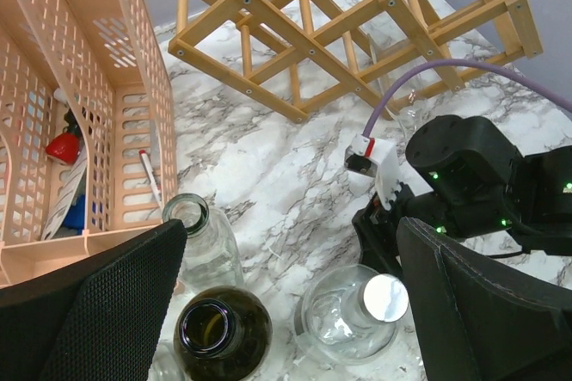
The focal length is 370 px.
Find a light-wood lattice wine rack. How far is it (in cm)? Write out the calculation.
Location: (298, 43)
Edge pixels: (169, 45), (540, 45)
Apparent span = 540 - 169 = 371 px
Physical span: about 46.1 cm
Distance from the camera = focal length * physical span / apparent span = 370 * 46.1 / 371 = 46.0 cm
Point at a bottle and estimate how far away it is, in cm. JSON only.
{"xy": [223, 335], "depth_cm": 18.6}
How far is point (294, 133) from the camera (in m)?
0.575
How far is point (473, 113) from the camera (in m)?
0.638
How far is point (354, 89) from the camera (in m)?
0.522
